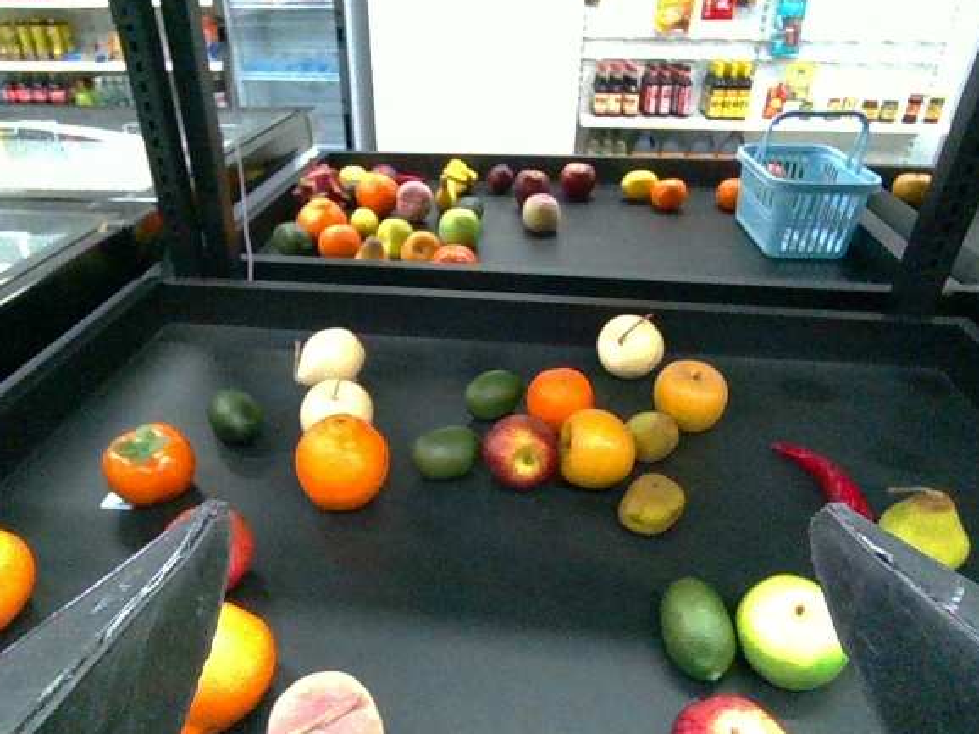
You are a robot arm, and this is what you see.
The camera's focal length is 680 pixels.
Operator: How far left or right of the fingertips is the red apple at (x=722, y=733)? Roughly is fine. Say it as you would aloud.
Robot: sixteen centimetres right
Operator: Wrist camera view: which way, up or down, to aim the gripper at the red apple at (x=722, y=733)?
Robot: down
Operator: How far must I push the gripper forward so the fingertips line up with the red apple at (x=722, y=733)? Roughly is fine. Say it as you would aloud.
Robot: nineteen centimetres
